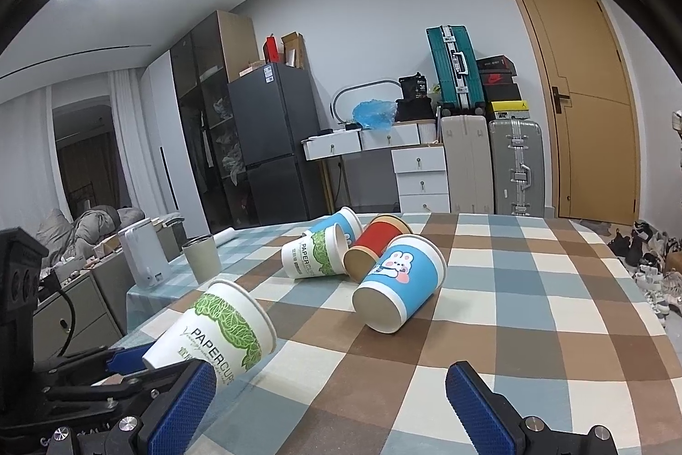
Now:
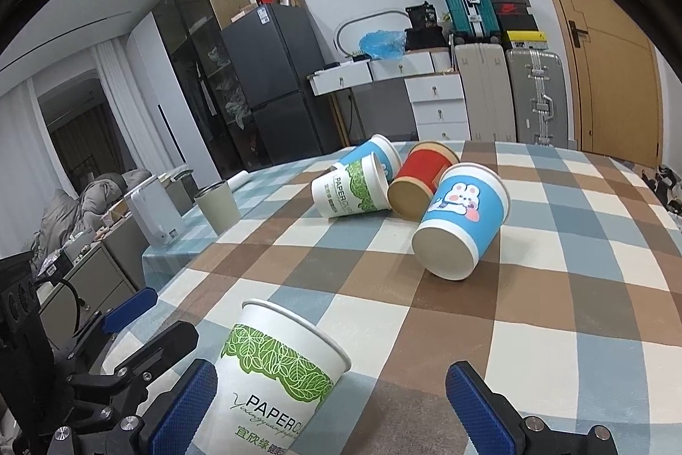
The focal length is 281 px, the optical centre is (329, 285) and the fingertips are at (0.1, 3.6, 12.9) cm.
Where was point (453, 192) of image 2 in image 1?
[390, 259]
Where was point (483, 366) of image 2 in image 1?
[400, 401]
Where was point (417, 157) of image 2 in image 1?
[373, 229]
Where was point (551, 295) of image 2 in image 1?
[476, 345]
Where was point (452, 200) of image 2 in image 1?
[387, 265]
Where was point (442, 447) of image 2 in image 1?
out of view
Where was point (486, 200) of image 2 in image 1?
[418, 266]
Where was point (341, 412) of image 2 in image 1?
[275, 429]
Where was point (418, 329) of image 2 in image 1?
[350, 370]
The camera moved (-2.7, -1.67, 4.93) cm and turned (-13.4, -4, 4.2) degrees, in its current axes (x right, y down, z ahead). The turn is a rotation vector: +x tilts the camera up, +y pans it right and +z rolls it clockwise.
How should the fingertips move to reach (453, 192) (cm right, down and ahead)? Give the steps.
In image 1: (390, 259)
Lens distortion: too large to triangulate
Estimated depth ≈ 20.7 cm
Right of the camera ≈ 10.2 cm
Down from the camera ≈ -7.7 cm
From the fingertips = (right, down, depth) − fingertips = (10.2, -7.7, 20.7) − (0.1, 3.6, 12.9) = (10.1, -11.3, 7.8) cm
Between the fingers? no
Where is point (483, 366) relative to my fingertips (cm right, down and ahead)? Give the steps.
In image 1: (400, 401)
Lens distortion: too large to triangulate
Estimated depth ≈ 15.7 cm
Right of the camera ≈ 10.0 cm
Down from the camera ≈ 5.2 cm
From the fingertips = (right, down, depth) − fingertips = (10.0, 5.2, 15.7) − (0.1, 3.6, 12.9) = (9.9, 1.6, 2.8) cm
Between the fingers? no
